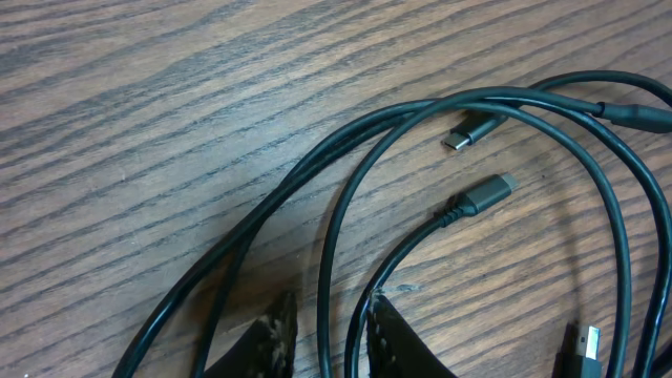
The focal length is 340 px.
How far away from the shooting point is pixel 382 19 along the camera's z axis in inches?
5.84

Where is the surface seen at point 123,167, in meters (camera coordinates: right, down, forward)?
(-0.076, -0.008, 0.120)

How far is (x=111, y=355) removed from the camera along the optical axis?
0.113m

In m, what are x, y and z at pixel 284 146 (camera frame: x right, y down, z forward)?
(-0.021, -0.017, 0.133)

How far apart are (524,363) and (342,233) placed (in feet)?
0.316

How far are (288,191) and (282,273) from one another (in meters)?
0.031

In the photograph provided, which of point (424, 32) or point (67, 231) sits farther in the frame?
point (424, 32)

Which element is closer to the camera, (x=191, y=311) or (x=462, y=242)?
(x=191, y=311)

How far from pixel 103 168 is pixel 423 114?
4.64 inches

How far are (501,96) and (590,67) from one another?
0.232 ft

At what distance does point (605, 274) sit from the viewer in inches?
6.18

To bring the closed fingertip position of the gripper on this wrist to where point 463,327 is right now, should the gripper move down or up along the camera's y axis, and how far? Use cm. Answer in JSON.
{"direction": "down", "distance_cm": 2.3}

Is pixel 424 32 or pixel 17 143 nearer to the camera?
pixel 17 143

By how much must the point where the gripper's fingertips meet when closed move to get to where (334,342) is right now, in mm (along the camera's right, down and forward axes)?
(0, 24, 33)

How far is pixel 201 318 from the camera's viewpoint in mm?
120

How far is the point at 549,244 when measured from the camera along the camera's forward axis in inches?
6.01

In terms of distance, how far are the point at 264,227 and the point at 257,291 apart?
0.023m

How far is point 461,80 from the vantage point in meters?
0.153

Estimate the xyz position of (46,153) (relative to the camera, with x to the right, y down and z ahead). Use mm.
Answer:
(-99, -12, 116)

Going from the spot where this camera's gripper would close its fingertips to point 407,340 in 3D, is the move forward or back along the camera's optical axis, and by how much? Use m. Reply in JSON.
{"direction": "back", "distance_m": 0.029}

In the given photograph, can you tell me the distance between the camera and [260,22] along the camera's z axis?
137 millimetres

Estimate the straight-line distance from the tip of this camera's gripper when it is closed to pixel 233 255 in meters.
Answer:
0.048

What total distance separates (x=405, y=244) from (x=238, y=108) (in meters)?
0.084

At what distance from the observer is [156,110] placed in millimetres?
125

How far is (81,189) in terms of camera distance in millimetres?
117
